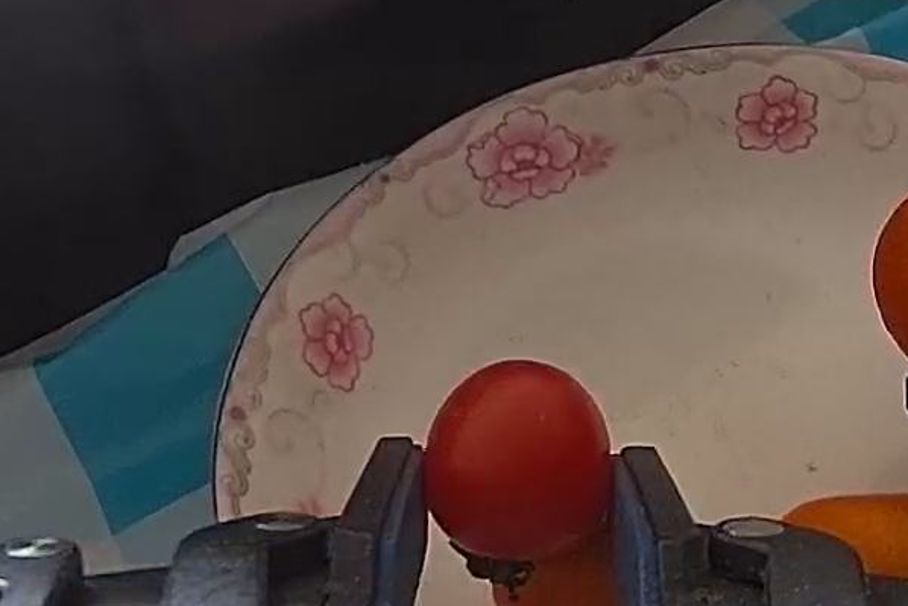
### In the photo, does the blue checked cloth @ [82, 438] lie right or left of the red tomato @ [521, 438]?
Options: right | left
left

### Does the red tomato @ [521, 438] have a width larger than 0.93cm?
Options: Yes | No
Yes

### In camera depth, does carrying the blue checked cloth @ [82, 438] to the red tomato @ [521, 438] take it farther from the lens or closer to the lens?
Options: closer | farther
closer

